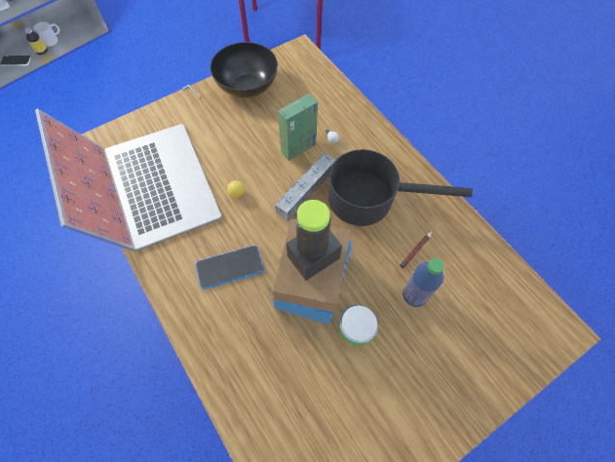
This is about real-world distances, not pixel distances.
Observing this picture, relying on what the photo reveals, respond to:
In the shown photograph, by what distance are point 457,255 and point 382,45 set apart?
1756 millimetres

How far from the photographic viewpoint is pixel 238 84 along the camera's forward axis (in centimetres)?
129.8

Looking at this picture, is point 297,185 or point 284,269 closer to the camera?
point 284,269

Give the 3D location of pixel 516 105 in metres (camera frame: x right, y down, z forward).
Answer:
(1.077, -0.646, 2.220)

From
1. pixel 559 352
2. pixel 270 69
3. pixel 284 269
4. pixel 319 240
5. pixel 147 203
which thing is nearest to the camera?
pixel 319 240

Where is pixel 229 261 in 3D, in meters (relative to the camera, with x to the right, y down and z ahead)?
(-0.186, 0.073, 1.030)

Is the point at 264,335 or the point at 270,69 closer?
the point at 264,335

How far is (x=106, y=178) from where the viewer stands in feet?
3.593

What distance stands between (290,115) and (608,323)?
1.544 metres

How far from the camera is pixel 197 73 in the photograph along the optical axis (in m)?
2.304

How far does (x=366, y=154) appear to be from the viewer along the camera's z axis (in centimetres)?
108.9

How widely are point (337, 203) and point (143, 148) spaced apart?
0.558 metres

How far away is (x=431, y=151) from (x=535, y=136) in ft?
1.766

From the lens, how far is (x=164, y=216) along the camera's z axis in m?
1.078

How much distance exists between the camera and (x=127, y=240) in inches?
40.40

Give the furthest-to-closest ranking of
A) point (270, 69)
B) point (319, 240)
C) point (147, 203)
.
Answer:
point (270, 69) > point (147, 203) > point (319, 240)

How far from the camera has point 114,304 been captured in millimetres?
1721

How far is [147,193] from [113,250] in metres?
0.847

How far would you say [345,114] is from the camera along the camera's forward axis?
49.33 inches

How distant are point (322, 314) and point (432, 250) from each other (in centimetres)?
33.4

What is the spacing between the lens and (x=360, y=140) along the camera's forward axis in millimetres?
1210

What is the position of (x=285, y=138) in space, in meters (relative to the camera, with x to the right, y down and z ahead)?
(-0.057, -0.236, 1.107)
